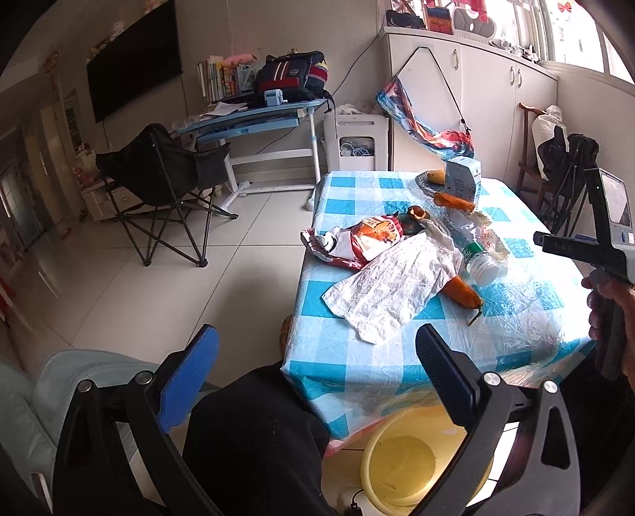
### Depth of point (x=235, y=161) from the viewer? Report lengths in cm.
143.8 cm

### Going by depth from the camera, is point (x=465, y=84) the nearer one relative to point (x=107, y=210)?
yes

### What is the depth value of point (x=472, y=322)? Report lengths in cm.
23.1 cm

